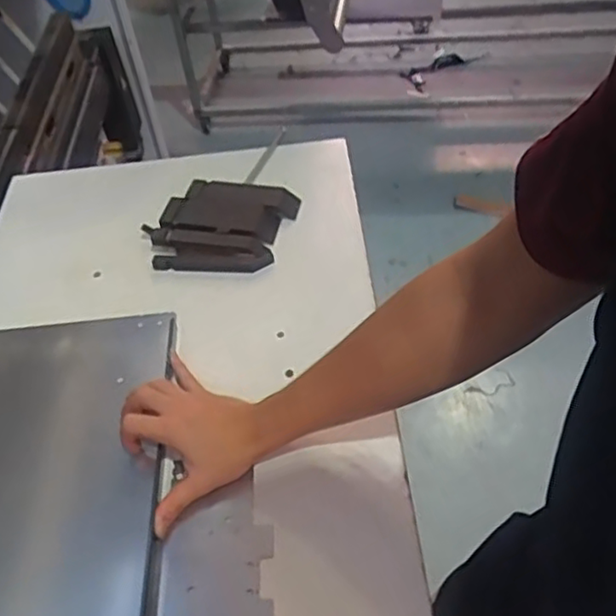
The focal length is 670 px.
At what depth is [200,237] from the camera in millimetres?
835

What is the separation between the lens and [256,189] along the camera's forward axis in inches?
35.81

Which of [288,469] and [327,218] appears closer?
[288,469]

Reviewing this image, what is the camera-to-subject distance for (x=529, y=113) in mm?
2423

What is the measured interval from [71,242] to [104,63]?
752 millimetres

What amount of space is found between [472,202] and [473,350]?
1803 millimetres

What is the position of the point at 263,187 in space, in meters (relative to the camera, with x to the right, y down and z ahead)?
(-0.060, -0.165, 0.914)

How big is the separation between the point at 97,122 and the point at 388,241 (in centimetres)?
101.0

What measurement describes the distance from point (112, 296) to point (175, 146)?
1794 mm

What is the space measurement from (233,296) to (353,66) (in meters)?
2.201

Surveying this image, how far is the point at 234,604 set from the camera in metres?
0.555

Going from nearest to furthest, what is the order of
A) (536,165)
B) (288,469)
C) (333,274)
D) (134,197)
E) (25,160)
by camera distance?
(536,165) < (288,469) < (333,274) < (134,197) < (25,160)

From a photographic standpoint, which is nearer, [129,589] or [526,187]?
[526,187]

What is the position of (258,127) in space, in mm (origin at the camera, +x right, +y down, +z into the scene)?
(-187, -683, 2534)

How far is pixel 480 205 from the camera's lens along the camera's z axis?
219.3cm

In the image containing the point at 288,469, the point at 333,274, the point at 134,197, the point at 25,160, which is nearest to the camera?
the point at 288,469

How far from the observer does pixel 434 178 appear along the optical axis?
2.313m

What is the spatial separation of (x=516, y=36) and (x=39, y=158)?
2.124 metres

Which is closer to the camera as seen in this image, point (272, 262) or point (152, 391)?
point (152, 391)

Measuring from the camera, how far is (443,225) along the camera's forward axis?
2175mm

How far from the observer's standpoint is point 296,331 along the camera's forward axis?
75.4cm

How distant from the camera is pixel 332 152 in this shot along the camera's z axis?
3.143 ft

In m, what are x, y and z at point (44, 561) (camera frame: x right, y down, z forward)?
(-0.440, 0.425, 1.115)
